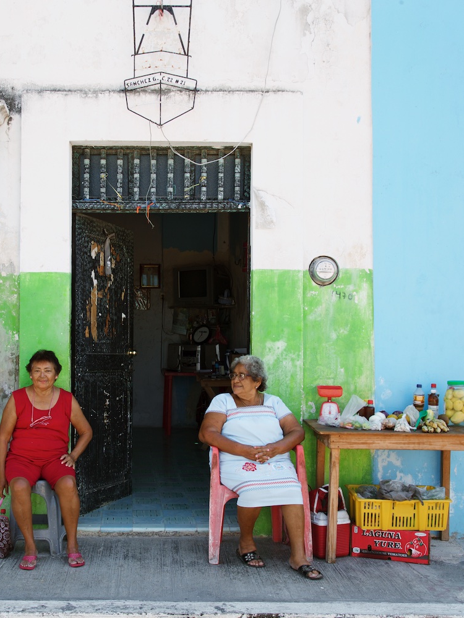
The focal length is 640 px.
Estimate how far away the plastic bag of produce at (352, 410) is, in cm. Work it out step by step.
Edge pixels: (354, 395), (354, 428)
Actual size ≈ 21.9 cm
Size in pixels = 428 − 395 = 33 px
Depth = focal length × actual size ÷ size in pixels = 640 × 21.9 ÷ 33 = 424.7 cm
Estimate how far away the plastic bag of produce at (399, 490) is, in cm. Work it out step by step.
Edge pixels: (379, 488), (421, 494)
Actual size ≈ 27.6 cm
Size in pixels = √((421 − 379)² + (494 − 488)²) = 42 px
Depth = focal length × actual size ÷ size in pixels = 640 × 27.6 ÷ 42 = 420.6 cm
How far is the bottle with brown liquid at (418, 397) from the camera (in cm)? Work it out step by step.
Edge pixels: (418, 384), (418, 410)
Actual size ≈ 17.9 cm
Size in pixels = 410 − 384 = 26 px
Depth = focal length × actual size ÷ size in pixels = 640 × 17.9 ÷ 26 = 440.6 cm
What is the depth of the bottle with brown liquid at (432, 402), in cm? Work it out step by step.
Edge pixels: (435, 383), (435, 417)
Actual size ≈ 22.9 cm
Size in pixels = 417 − 383 = 34 px
Depth = focal length × actual size ÷ size in pixels = 640 × 22.9 ÷ 34 = 431.1 cm
